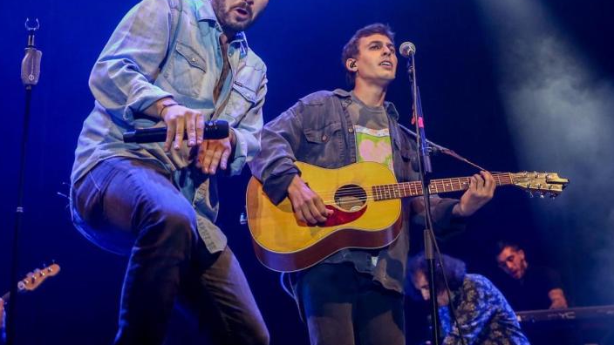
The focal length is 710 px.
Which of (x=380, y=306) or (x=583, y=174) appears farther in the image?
(x=583, y=174)

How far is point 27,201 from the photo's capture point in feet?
24.9

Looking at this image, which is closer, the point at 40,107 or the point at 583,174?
the point at 40,107

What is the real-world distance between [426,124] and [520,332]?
113 inches

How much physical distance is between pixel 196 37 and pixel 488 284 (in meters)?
4.68

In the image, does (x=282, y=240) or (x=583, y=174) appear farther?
(x=583, y=174)

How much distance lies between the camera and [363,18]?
8.23 meters

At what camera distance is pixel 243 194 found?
24.9 ft

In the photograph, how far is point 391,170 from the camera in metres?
4.84

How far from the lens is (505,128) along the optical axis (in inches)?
351

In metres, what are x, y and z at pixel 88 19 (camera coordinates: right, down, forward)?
(-2.37, -1.66, 7.53)

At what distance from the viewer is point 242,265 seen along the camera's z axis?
7512 mm

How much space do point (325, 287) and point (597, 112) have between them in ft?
20.1

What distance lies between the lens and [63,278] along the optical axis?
7.67 meters

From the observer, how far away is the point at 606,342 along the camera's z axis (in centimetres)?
851

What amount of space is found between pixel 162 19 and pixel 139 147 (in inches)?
25.9

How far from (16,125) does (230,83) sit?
517 cm

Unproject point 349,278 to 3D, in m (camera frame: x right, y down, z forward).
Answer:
(0.25, 0.64, 4.37)

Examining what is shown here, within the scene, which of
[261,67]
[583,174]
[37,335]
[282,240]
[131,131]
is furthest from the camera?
[583,174]

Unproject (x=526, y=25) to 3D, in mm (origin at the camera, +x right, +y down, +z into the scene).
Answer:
(2610, -1758, 8640)

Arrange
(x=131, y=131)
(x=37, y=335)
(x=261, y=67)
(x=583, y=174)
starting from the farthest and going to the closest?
(x=583, y=174) → (x=37, y=335) → (x=261, y=67) → (x=131, y=131)

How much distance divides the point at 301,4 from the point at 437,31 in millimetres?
1704

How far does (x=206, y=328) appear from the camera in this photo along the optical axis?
3.02 metres
